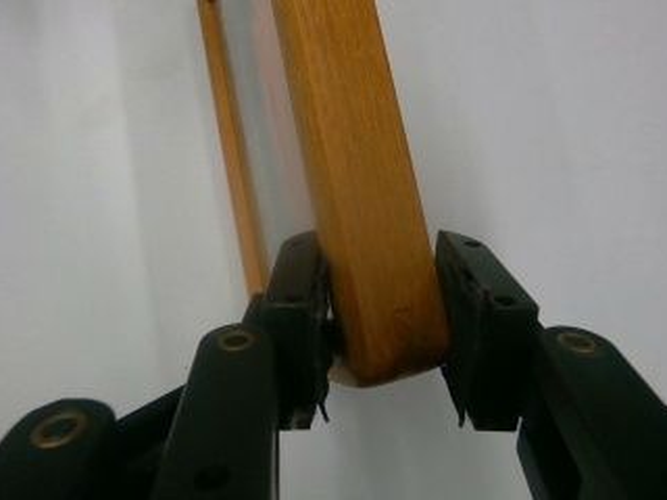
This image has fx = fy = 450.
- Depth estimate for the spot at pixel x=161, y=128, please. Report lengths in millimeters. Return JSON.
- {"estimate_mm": 202}
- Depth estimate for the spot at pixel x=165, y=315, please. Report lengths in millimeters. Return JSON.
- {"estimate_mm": 191}
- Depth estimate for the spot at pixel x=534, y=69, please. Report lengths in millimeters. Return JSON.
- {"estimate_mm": 251}
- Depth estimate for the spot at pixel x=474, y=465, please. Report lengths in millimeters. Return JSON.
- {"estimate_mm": 209}
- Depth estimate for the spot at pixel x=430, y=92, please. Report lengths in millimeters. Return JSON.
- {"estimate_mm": 234}
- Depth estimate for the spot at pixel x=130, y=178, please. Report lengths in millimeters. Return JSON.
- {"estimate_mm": 196}
